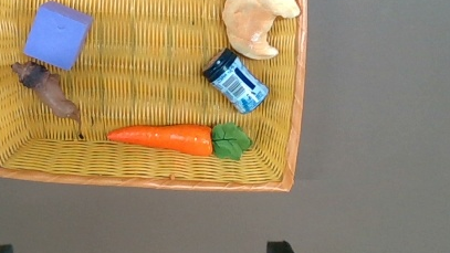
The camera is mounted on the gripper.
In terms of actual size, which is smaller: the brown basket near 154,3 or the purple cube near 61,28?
The purple cube
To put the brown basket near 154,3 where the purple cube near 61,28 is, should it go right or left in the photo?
Left
